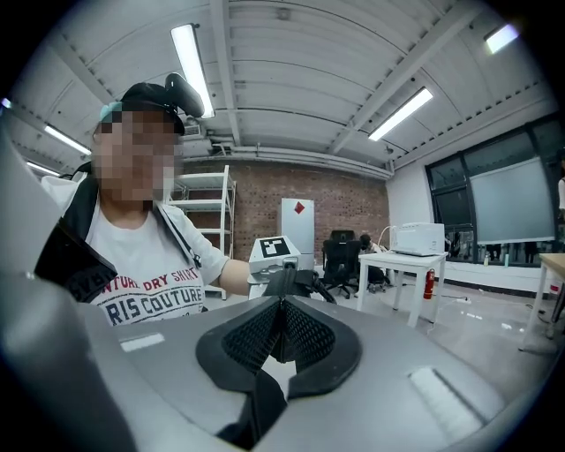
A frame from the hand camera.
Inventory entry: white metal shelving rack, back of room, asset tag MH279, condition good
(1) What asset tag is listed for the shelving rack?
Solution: MH279
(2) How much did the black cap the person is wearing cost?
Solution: Can't tell from the photo.
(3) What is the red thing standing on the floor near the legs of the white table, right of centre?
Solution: It looks like a fire extinguisher.
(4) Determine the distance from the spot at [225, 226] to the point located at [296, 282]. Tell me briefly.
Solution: About 242 cm apart.
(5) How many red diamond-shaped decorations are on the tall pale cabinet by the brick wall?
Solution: There is one red diamond-shaped decoration.
